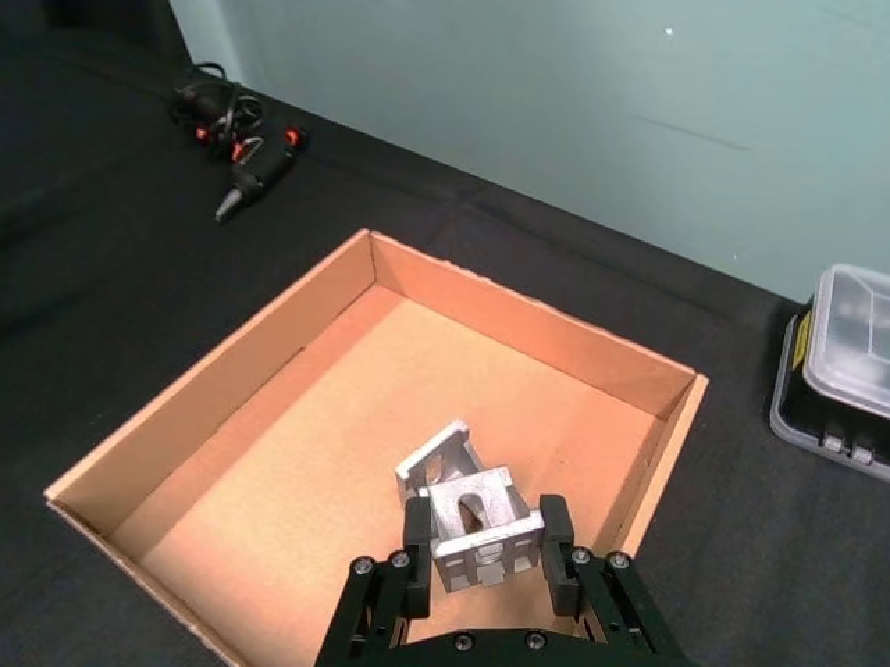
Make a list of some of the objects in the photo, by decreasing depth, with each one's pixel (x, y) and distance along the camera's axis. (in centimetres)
- black rotary tool: [259, 160]; 40.3 cm
- cardboard box: [242, 496]; 25.0 cm

